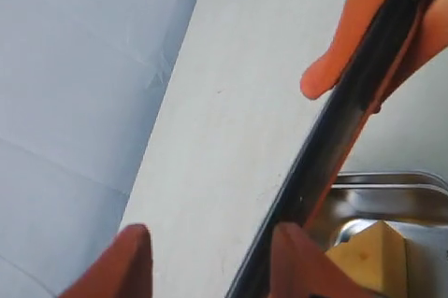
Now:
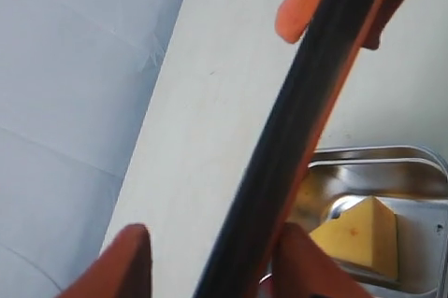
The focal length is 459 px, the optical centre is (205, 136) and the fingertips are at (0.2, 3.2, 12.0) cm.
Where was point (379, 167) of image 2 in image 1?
[388, 192]
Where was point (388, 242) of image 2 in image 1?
[398, 267]
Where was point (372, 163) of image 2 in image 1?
[382, 187]
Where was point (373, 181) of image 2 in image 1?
[382, 205]
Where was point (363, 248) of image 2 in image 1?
[373, 273]
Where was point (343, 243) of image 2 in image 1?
[353, 267]
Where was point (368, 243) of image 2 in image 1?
[378, 267]
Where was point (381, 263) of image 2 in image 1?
[391, 288]
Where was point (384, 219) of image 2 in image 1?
[394, 244]
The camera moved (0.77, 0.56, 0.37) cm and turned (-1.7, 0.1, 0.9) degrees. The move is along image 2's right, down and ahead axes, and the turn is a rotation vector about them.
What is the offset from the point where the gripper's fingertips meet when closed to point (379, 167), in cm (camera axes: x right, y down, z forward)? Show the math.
Match in image 1: (388, 192)
Lens distortion: small
With the camera's turn undone = (388, 192) rotated by (1.7, -0.1, -0.9) degrees = (387, 175)
Parallax in x = 387 - 379 = 8 px, too small to triangulate
Depth by eye ≈ 31.8 cm
Right of the camera = (x - centre x) × depth / focal length = (379 - 205) × 31.8 / 459 = 12.1 cm
Down from the camera = (y - centre y) × depth / focal length = (167 - 136) × 31.8 / 459 = 2.1 cm
From the fingertips = (right, down, depth) - fingertips = (12.1, 2.1, 31.8) - (0.2, 3.2, 12.0) = (11.9, -1.1, 19.8) cm
Between the fingers? no
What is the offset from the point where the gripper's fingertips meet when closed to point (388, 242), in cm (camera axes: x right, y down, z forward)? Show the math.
Match in image 1: (398, 267)
Lens distortion: small
With the camera's turn undone = (398, 267) rotated by (1.7, -0.1, -0.9) degrees = (397, 249)
Parallax in x = 397 - 388 = 9 px, too small to triangulate
Depth by eye ≈ 31.1 cm
Right of the camera = (x - centre x) × depth / focal length = (388 - 205) × 31.1 / 459 = 12.4 cm
Down from the camera = (y - centre y) × depth / focal length = (242 - 136) × 31.1 / 459 = 7.2 cm
From the fingertips = (right, down, depth) - fingertips = (12.4, 7.2, 31.1) - (0.2, 3.2, 12.0) = (12.2, 4.0, 19.1) cm
Between the fingers? no
